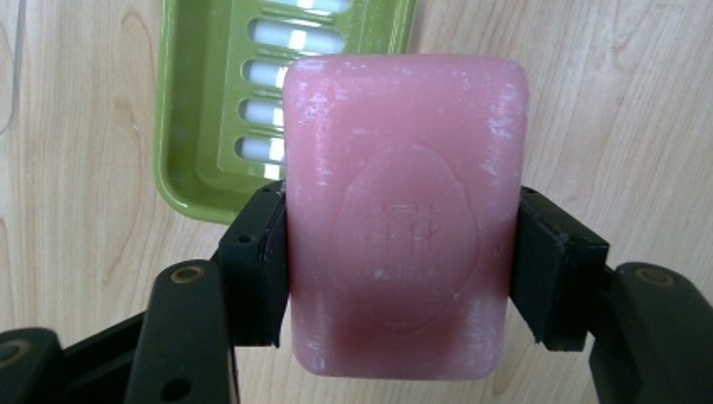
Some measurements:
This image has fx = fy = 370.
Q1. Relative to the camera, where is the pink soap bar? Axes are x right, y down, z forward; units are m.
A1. (0.009, -0.015, 0.070)

